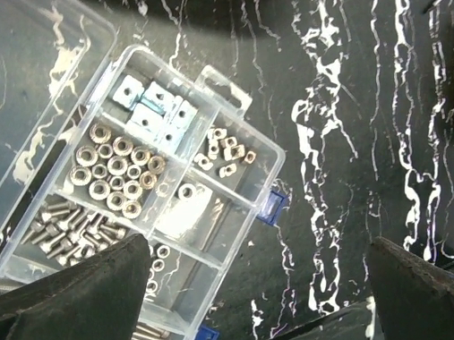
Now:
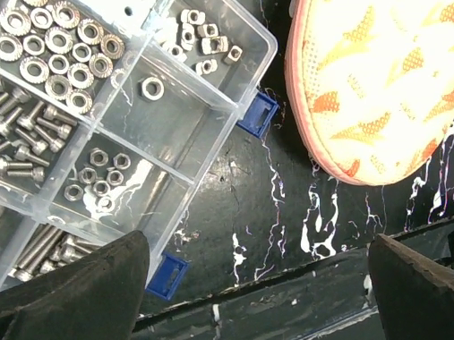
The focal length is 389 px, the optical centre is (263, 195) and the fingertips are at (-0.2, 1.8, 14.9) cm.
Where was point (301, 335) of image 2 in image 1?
out of view
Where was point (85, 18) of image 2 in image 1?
[136, 146]
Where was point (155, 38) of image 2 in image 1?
[188, 154]
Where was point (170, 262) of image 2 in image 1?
[204, 332]
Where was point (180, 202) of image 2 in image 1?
[210, 280]
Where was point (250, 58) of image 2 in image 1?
[262, 162]
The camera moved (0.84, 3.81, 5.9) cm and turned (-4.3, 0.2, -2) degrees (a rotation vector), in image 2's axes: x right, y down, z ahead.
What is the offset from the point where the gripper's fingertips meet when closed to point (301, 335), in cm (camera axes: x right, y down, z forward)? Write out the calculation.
In image 1: out of view, so can't triangulate
Depth ≈ 35.6 cm
Right of the camera = (x - centre x) · depth / focal length = (301 - 263) · 35.6 / 389 = 3.5 cm
Down from the camera = (y - centre y) · depth / focal length = (335 - 195) · 35.6 / 389 = 12.8 cm
Offset = (right, down, depth) - fingertips = (3.5, 12.8, 35.6) - (-0.2, 1.8, 14.9) = (3.7, 11.0, 20.7) cm
Would closing now pinch that exact spot? no
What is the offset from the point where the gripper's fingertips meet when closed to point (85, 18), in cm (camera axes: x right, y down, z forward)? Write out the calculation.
In image 1: (136, 146)
Lens distortion: small
Without the rotation = (136, 146) rotated by (4.3, -0.2, 2) degrees = (135, 111)
Disparity in y = 111 - 18 = 93 px
Pixels from centre = 111 - 195 = -84 px
Depth = (focal length · move down - pixels from centre · move ahead) / disparity = (389 · 3.81 - (-84) · 5.9) / 93 = (1482.09 - (-495.6)) / 93 = 1977.69 / 93 = 21.3 cm
Right of the camera ≈ -9.9 cm
Down from the camera ≈ -9.8 cm
Offset = (right, down, depth) - fingertips = (-9.9, -9.8, 21.3) - (-0.2, 1.8, 14.9) = (-9.7, -11.6, 6.4) cm
Would closing now pinch that exact spot? no
